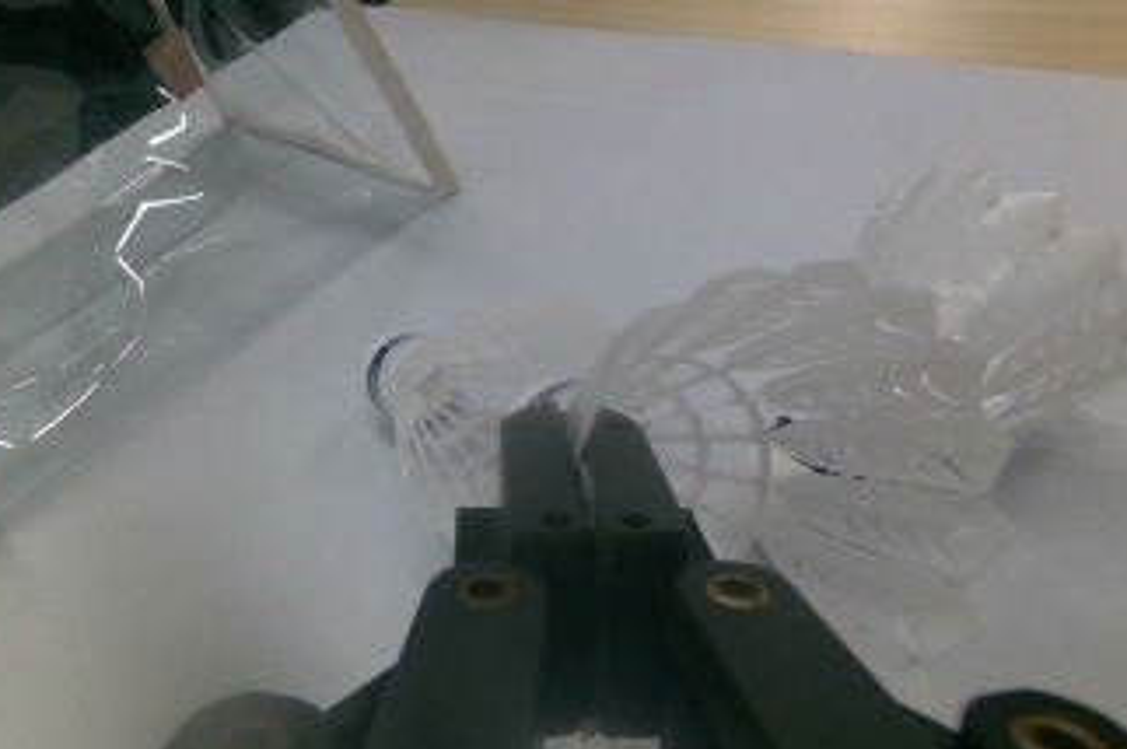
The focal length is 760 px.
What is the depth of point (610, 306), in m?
0.238
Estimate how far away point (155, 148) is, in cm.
44.5
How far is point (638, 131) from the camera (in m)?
0.303
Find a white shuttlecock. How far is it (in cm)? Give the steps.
Position in the image: (1041, 302)
Edges: (924, 178), (1105, 387)
Span in pixels = sqrt((1105 - 924)^2 + (387 - 178)^2) = 276 px
Actual span ≈ 5.3 cm
Distance from the camera = focal length * actual span / span in pixels = 760 * 5.3 / 276 = 14.6 cm
